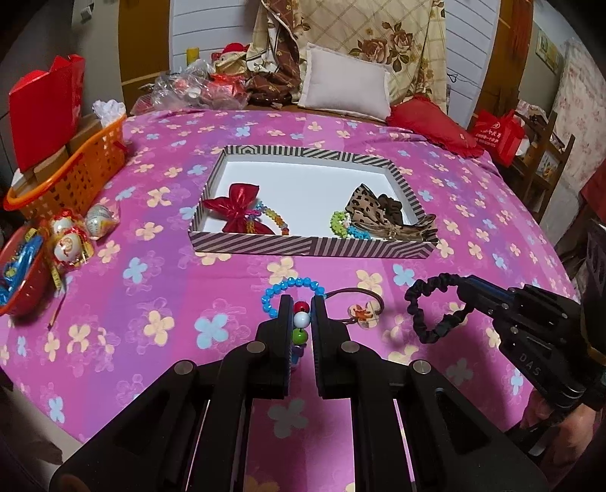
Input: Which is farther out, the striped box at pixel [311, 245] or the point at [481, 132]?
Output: The farther one is the point at [481, 132].
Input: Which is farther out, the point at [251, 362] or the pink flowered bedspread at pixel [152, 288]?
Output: The farther one is the pink flowered bedspread at pixel [152, 288].
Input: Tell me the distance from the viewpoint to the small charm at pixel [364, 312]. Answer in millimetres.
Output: That's 242 millimetres.
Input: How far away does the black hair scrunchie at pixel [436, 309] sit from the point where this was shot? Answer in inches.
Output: Approximately 10.1 inches.
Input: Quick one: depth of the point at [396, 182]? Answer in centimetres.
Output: The point at [396, 182] sits about 40.6 centimetres away.
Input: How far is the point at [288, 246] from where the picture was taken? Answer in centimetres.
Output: Somewhere near 27.5 centimetres.
